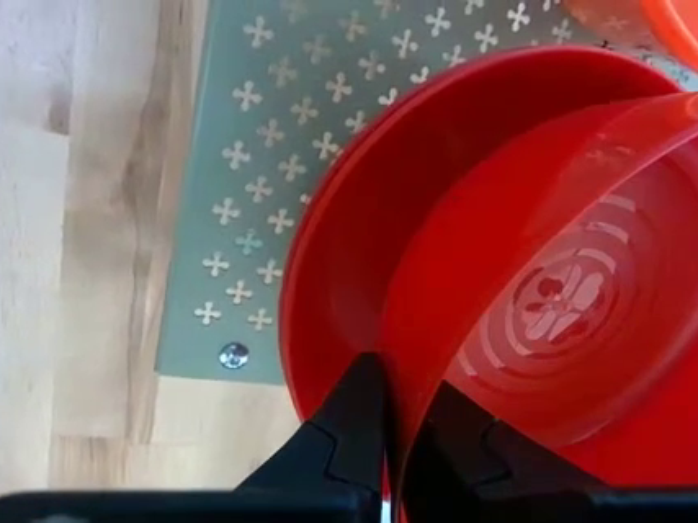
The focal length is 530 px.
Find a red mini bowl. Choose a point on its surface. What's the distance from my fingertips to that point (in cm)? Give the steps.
Where the fingertips would meet: at (396, 383), depth: about 10.9 cm
Red mini bowl: at (517, 89), depth: about 11.6 cm
Forward = object depth - fingertip depth = 11.6 - 10.9 = 0.7 cm
Right of the fingertips: about 2.7 cm
Down from the fingertips: about -6.3 cm
Straight-line distance = sqrt(forward^2 + right^2 + down^2) = sqrt(0.7^2 + 2.7^2 + (-6.3)^2) = 6.9 cm
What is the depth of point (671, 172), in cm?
11.9
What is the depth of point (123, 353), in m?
0.303
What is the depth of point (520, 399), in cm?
14.1
